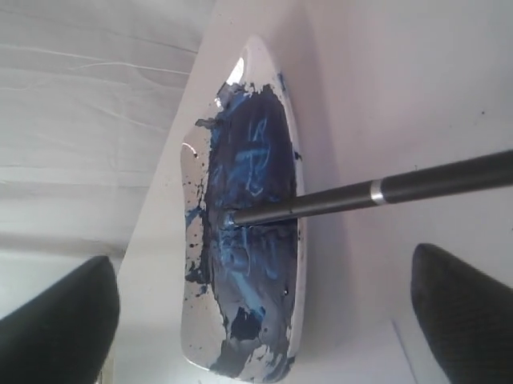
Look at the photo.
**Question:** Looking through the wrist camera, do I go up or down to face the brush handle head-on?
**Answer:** In the picture, up.

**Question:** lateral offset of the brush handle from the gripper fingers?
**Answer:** About 2 inches right, I think.

